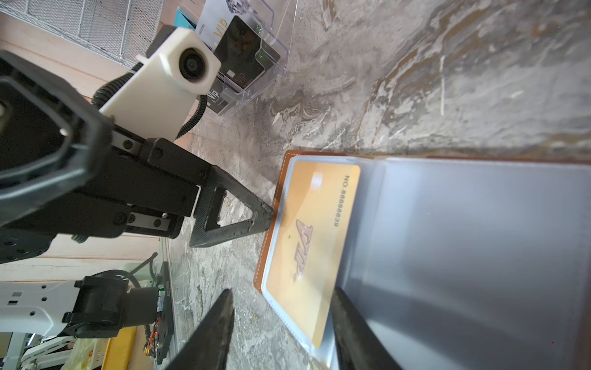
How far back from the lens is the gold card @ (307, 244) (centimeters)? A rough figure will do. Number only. 12
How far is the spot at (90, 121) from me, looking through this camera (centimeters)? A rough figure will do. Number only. 6
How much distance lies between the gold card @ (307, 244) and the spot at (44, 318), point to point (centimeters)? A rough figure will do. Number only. 42
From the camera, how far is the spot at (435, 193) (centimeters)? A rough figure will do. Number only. 8
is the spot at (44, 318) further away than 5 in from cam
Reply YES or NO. YES
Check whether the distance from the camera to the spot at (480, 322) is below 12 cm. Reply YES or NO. YES
